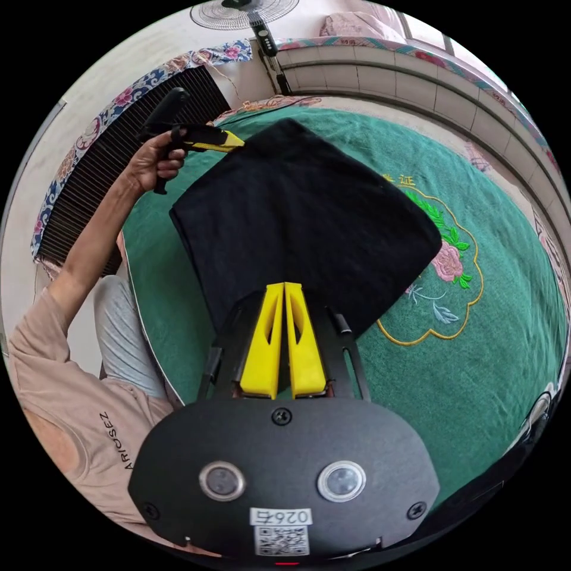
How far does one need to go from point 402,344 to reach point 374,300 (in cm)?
15.4

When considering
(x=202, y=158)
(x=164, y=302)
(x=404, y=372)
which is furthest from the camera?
(x=202, y=158)

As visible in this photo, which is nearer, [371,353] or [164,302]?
[371,353]

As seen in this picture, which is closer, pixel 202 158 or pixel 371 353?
pixel 371 353

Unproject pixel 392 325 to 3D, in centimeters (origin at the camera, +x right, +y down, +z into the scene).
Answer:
(30.0, 9.2, 41.1)

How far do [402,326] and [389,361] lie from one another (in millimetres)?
105

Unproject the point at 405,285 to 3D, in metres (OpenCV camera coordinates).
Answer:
(0.352, -0.019, 0.417)

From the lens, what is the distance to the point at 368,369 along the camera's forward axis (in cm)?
39.5

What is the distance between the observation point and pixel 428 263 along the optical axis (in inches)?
15.63

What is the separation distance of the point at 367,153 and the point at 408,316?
758mm

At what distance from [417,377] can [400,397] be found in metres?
0.07

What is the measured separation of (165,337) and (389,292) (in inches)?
34.19

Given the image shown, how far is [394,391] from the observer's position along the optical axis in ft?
1.17

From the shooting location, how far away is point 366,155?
0.58m

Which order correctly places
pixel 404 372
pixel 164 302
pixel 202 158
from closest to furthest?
pixel 404 372 → pixel 164 302 → pixel 202 158

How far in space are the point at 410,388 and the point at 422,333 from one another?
16.0 cm

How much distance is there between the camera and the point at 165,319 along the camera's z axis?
0.63 metres

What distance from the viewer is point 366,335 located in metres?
0.42

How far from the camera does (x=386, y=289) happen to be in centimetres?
42.2

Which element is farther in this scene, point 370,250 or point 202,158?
point 202,158

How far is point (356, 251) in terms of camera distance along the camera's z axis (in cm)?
45.6

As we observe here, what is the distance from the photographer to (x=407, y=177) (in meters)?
0.50

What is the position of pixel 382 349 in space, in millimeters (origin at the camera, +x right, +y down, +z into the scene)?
(267, 157, 401)
